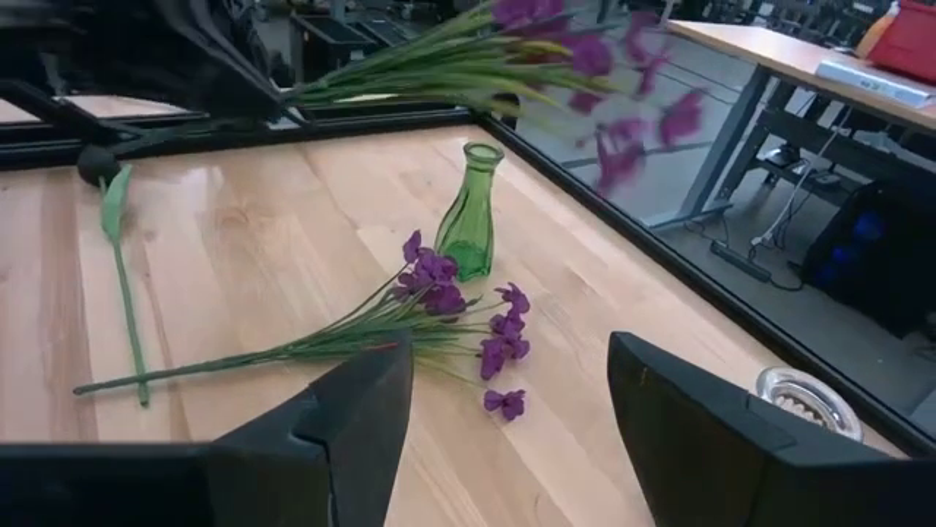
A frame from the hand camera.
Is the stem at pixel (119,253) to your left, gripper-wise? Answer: yes
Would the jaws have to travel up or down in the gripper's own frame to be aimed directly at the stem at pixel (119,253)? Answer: down
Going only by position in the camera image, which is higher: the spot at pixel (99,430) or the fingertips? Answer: the fingertips
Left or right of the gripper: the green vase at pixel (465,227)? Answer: left
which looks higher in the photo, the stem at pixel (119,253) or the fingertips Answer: the stem at pixel (119,253)
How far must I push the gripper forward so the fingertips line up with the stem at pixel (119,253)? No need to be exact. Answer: 29 cm
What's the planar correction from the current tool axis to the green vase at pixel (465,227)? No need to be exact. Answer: left 2 cm; down 7 cm
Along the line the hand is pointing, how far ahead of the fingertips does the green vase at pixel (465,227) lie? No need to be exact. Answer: 35 cm
